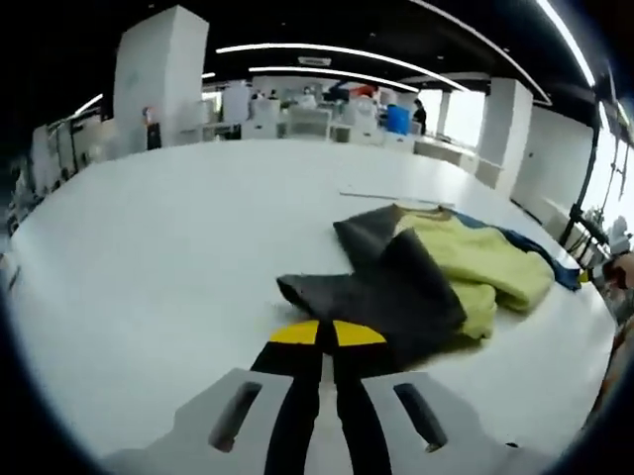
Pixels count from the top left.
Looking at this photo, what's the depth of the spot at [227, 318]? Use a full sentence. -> Seen from the camera, the spot at [227, 318] lies at a depth of 17.0 centimetres.
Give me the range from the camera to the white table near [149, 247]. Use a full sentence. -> The white table near [149, 247] lies at roughly 22.4 centimetres from the camera.
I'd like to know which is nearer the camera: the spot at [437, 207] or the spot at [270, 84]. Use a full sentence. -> Of the spot at [437, 207] and the spot at [270, 84], the lower depth value goes to the spot at [437, 207].
